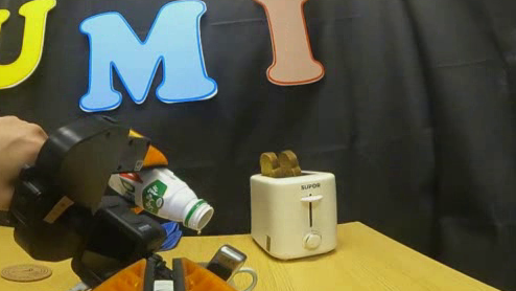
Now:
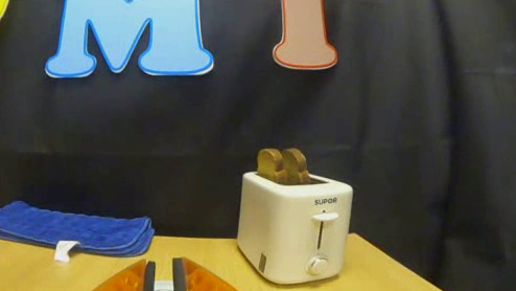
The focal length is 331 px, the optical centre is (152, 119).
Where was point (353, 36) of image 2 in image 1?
[336, 49]
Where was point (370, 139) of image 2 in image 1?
[361, 137]
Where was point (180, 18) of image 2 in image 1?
[186, 53]
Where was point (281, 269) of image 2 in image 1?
[283, 246]
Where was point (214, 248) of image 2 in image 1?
[232, 241]
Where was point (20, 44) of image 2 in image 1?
[55, 85]
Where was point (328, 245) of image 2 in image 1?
[319, 223]
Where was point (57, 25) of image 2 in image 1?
[86, 68]
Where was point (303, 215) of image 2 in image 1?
[293, 199]
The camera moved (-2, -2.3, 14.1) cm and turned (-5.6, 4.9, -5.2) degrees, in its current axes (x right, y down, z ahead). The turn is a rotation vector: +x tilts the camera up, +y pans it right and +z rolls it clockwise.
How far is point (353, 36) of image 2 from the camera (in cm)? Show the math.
Same point in image 1: (336, 49)
Lens distortion: too large to triangulate
Depth ≈ 62.1 cm
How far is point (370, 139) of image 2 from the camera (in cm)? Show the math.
Same point in image 1: (361, 137)
Lens distortion: too large to triangulate
Depth ≈ 59.4 cm
